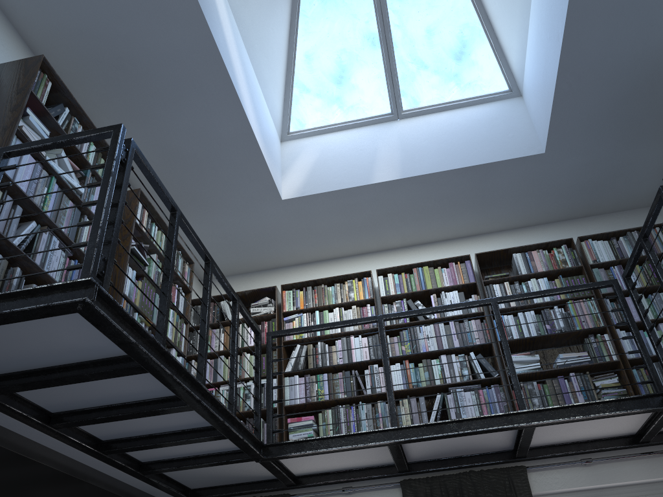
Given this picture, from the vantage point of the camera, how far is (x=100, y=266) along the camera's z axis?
2.21 metres

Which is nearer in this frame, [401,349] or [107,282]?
[107,282]

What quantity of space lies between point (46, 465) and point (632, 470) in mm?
3950

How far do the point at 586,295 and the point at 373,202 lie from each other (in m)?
1.93

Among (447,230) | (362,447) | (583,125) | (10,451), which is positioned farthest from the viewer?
(447,230)

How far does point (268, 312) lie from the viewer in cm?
521

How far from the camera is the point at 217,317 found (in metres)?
5.30

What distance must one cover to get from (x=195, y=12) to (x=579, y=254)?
375cm

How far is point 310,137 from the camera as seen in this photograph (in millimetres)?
5329

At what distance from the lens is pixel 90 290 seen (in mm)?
2084

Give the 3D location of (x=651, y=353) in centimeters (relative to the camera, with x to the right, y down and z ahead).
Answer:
(244, 98, 438)

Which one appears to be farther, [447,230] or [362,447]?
[447,230]

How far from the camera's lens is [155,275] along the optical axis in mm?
4164

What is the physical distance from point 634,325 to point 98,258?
341cm

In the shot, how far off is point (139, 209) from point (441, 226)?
9.02 ft

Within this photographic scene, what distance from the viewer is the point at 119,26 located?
351cm

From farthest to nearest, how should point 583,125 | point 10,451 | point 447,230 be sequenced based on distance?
1. point 447,230
2. point 583,125
3. point 10,451

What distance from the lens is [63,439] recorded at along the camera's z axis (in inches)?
127

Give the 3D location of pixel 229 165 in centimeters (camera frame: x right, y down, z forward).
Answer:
(-81, -48, 456)

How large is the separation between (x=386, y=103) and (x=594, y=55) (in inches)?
72.1

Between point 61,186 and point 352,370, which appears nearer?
point 61,186

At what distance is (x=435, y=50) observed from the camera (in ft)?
16.4

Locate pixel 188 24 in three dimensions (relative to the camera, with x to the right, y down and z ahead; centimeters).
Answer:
(-88, -124, 354)
